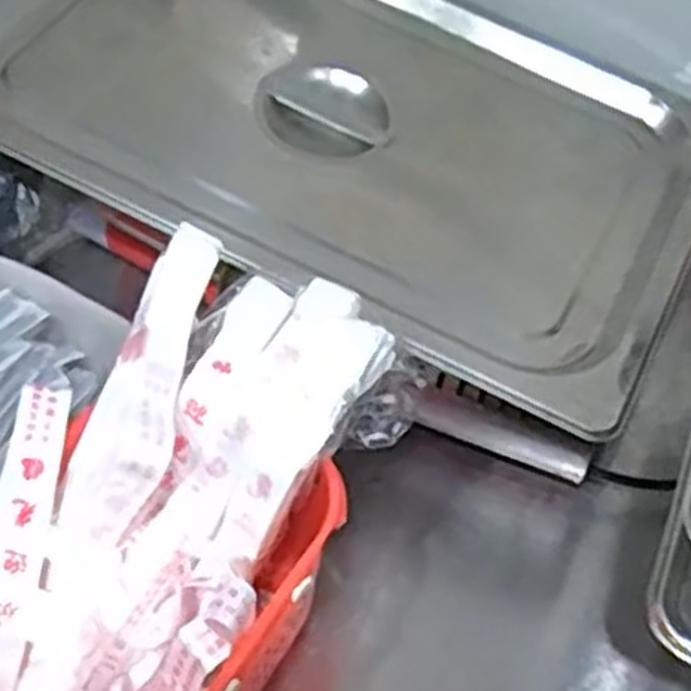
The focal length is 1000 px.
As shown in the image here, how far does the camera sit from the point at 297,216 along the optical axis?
2.144 feet

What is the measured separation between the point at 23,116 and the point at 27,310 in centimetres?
13.7

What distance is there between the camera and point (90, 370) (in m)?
0.67

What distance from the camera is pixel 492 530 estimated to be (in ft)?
2.12

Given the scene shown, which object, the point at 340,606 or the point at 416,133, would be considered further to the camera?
the point at 416,133

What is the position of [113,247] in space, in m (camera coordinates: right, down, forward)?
(-0.185, -0.078, 0.783)

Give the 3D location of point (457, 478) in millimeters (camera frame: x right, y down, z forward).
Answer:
(74, 89, 669)

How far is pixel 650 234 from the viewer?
684mm

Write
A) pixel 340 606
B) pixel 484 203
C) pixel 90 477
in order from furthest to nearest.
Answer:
pixel 484 203 > pixel 340 606 > pixel 90 477

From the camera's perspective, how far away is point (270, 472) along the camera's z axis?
0.52m

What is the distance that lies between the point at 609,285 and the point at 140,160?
323 millimetres

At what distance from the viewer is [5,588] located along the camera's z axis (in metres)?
0.49

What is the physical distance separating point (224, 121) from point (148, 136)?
0.05 meters

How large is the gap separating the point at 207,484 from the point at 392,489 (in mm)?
171

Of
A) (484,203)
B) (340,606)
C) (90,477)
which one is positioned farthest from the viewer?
(484,203)

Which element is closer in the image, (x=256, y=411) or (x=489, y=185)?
(x=256, y=411)

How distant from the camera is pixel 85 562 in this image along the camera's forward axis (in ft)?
1.69

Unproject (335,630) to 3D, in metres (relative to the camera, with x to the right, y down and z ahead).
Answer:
(-0.006, 0.172, 0.603)

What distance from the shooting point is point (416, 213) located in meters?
0.68

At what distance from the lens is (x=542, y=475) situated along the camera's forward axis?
2.196 ft

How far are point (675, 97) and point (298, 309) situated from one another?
0.39m

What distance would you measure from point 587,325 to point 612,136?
185mm

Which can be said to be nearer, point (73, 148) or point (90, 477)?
point (90, 477)
